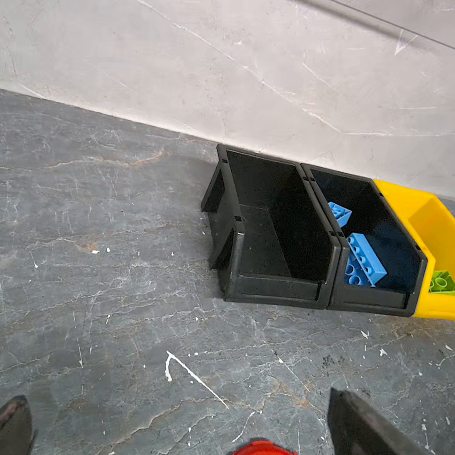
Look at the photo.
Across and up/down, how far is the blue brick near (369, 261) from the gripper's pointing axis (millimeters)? right: 243 and down: 110
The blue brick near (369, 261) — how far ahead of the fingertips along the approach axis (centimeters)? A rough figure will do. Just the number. 28
